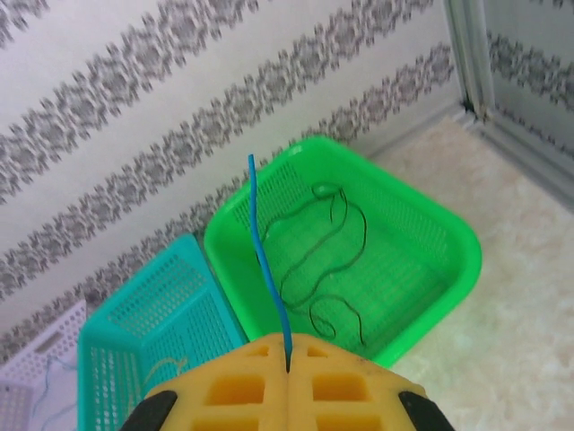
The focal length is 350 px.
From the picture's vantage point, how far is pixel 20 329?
0.732 m

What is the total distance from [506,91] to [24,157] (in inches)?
28.77

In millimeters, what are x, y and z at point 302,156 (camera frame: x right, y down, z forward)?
(26, -105, 594)

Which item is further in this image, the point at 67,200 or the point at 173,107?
the point at 67,200

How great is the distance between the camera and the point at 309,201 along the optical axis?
2.081 feet

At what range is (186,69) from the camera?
0.482 meters

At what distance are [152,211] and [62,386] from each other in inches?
16.24

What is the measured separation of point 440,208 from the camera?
15.34 inches

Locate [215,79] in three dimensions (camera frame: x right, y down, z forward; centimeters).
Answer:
(-10.2, -19.9, 50.1)

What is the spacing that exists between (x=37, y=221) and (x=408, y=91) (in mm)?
654

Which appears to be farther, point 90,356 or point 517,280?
point 90,356

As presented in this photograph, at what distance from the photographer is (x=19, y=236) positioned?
0.587m

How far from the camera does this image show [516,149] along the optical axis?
0.513 meters

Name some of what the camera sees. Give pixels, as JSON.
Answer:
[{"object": "blue cable", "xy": [263, 260]}, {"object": "black cable", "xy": [332, 260]}]

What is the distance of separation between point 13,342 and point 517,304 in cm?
93.7

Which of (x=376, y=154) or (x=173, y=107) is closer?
(x=173, y=107)

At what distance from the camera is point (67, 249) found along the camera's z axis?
2.067ft

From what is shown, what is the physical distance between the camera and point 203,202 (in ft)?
2.088
